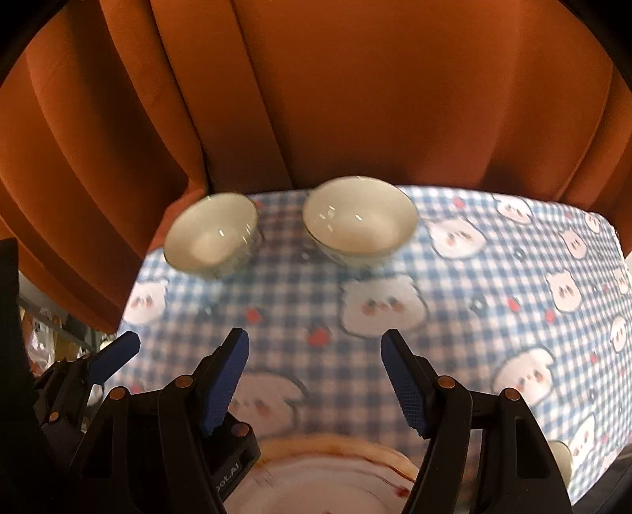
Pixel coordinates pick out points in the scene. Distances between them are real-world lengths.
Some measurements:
distance from the spot at (485, 235) to the spot at (429, 93) - 0.227 m
distance between the spot at (214, 390) and the spot at (476, 282) - 0.318 m
closest to lens, the spot at (214, 390) or the spot at (192, 230) - The spot at (214, 390)
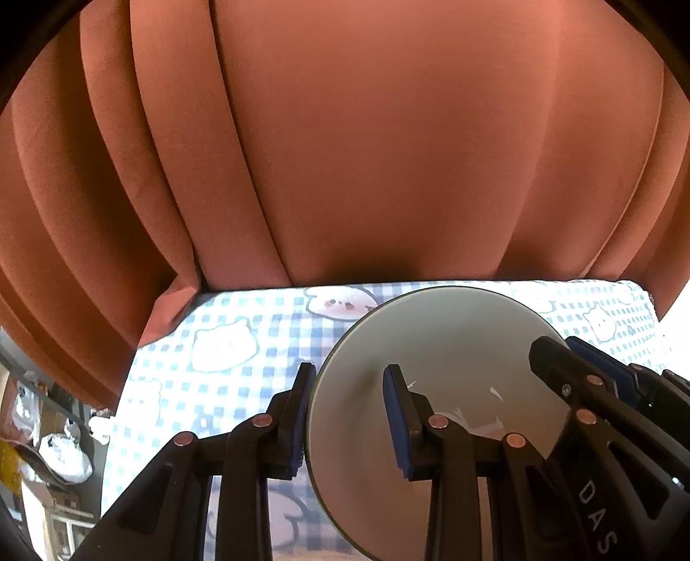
distance from the spot at (548, 181) to the spot at (317, 79) - 0.341 m
distance between the spot at (542, 398) and the spot at (286, 260) - 0.363 m
closest to lens, the spot at (379, 481) or the spot at (548, 181) - The spot at (379, 481)
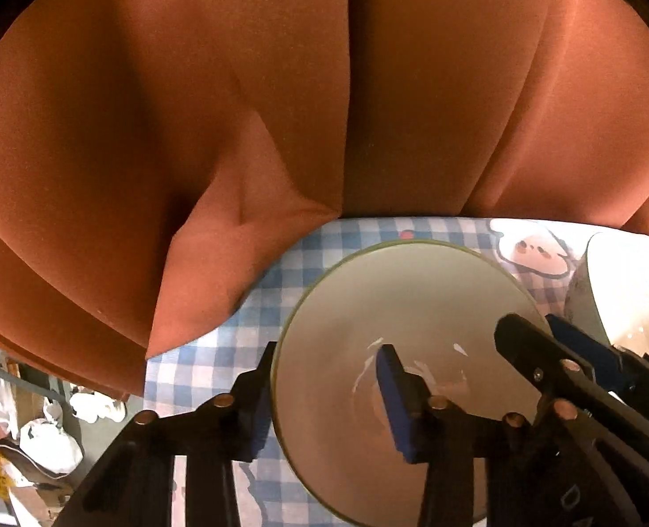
distance from the spot at (444, 253) to the spot at (483, 286) - 0.026 m
distance between the spot at (455, 382) and the spot at (263, 257) - 0.130 m
closest to lens, the spot at (461, 125) or the spot at (263, 283) - The spot at (461, 125)
